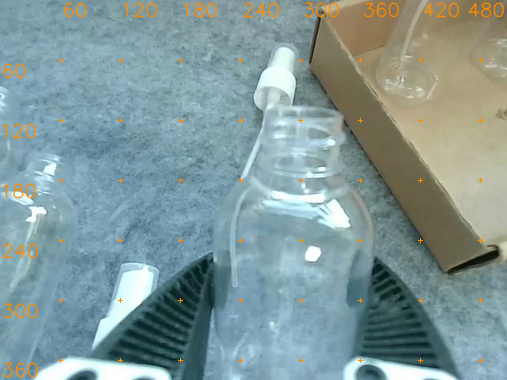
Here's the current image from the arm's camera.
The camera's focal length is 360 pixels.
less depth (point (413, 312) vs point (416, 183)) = point (413, 312)
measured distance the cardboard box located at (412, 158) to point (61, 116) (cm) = 19.5
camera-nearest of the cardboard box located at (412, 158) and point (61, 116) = cardboard box located at (412, 158)
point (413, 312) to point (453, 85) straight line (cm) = 18.5
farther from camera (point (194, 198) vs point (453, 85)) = point (453, 85)
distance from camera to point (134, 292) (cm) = 15.7
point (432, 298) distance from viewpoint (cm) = 17.1
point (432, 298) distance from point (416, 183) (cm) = 5.6
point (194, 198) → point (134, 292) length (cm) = 5.6
